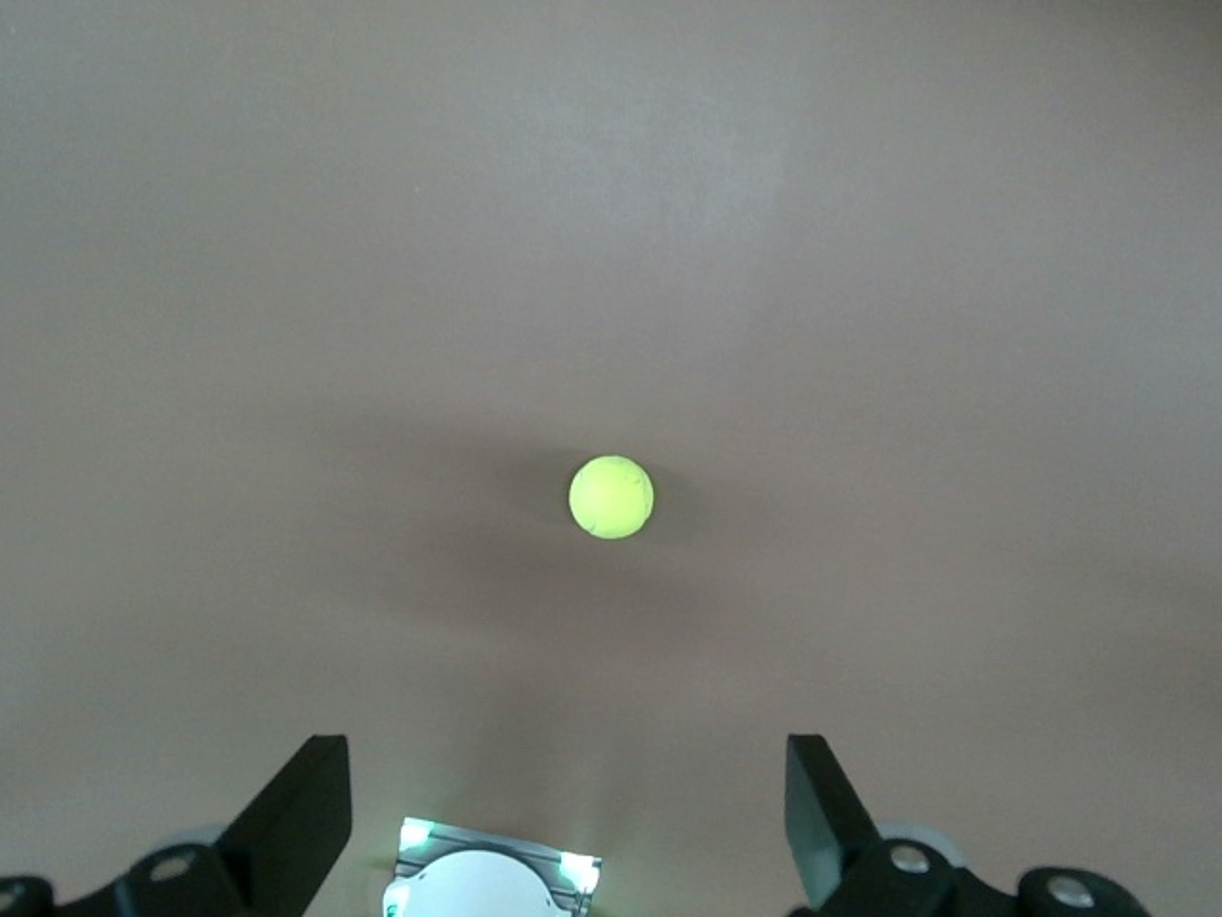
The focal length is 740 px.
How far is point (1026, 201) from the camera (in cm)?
55.7
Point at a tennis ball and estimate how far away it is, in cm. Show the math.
Pixel: (613, 488)
Edge pixels: (569, 496), (652, 496)
Size in pixels = 652 − 569 = 83 px
Real size ≈ 6.4 cm
Depth = focal length × real size ÷ size in pixels = 740 × 6.4 ÷ 83 = 57.1 cm
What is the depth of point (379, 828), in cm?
70.2
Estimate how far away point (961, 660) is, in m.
0.653
